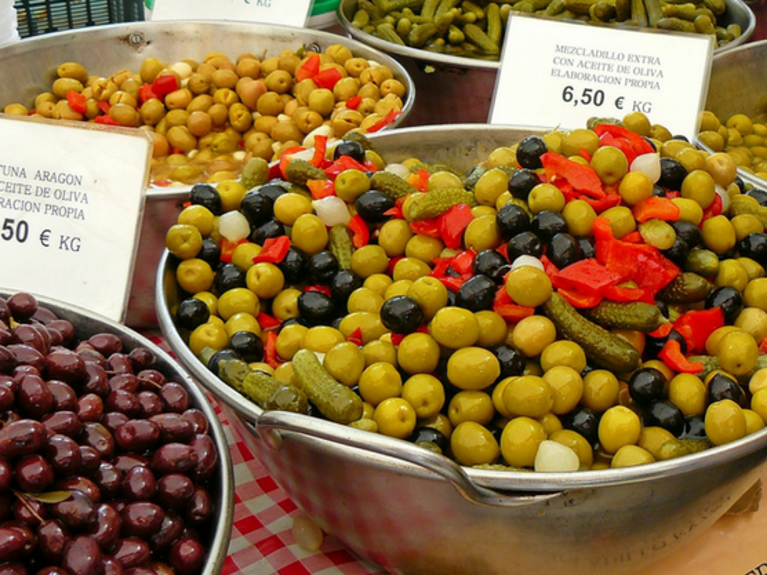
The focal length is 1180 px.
I need the length of the white price card @ (x=598, y=75). Use millimeters. No need to be exact. Answer in JSON.
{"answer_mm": 139}
What's your best estimate of how long the cornichon @ (x=592, y=337) is, in millimeters? No need to be exact. Answer in JSON.
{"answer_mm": 54}
What does the cornichon @ (x=592, y=337) measure across, in millimeters? No need to be exact. Answer in JSON.
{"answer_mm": 14}
